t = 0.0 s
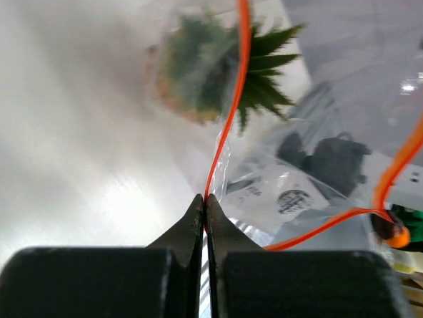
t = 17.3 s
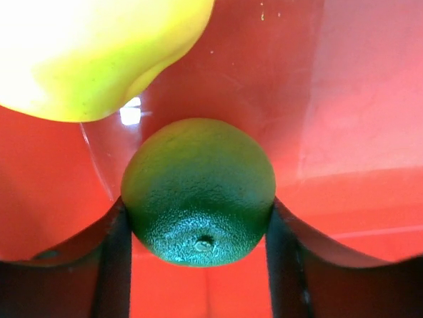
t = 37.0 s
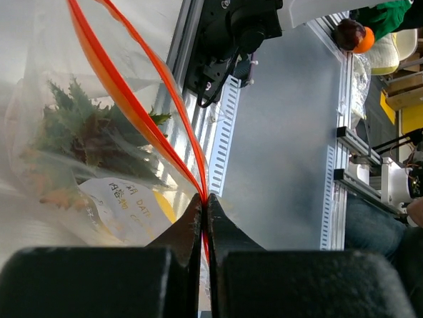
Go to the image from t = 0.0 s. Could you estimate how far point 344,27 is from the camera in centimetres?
58.7
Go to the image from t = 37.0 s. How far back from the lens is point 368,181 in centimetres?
90.0
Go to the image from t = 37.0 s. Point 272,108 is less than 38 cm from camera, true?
no
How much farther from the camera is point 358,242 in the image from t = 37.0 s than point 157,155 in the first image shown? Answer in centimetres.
51.3
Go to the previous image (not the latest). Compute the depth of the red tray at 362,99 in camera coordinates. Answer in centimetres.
15.2
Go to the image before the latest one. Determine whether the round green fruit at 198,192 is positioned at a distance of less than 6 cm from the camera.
no
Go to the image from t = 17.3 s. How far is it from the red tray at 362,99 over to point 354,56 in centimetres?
2.7
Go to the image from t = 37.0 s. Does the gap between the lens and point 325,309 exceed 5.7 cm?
no
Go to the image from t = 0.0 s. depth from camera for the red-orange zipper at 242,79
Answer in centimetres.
26.5
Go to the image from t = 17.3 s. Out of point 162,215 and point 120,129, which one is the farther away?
point 120,129
